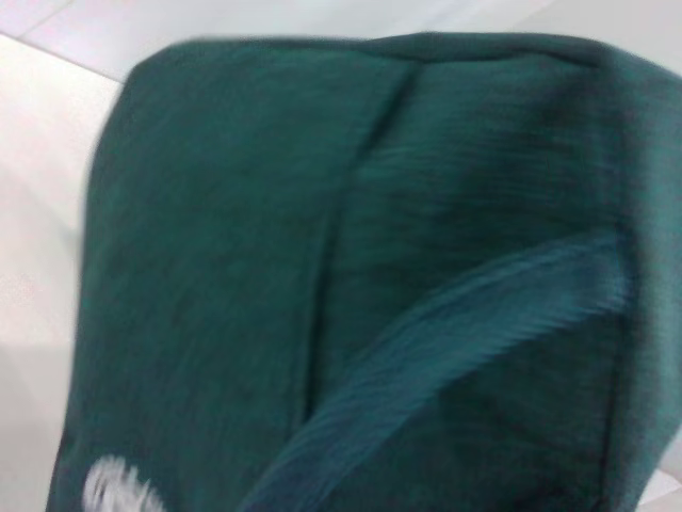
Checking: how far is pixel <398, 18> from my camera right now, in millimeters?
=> About 982 millimeters
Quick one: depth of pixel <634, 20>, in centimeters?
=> About 144.8 centimeters
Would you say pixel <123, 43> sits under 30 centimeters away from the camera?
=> No
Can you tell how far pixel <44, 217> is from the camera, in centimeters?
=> About 44.5 centimeters
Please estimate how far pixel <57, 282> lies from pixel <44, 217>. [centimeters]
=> About 5.2 centimeters
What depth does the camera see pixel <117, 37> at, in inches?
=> About 24.4 inches
